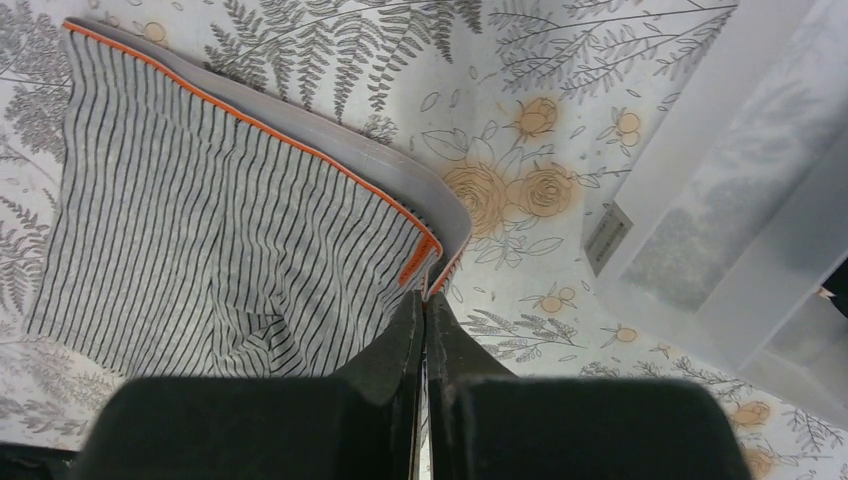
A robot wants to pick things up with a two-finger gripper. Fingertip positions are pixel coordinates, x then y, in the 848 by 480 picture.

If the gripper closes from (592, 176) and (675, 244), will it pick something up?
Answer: Yes

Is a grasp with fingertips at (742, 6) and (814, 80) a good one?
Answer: No

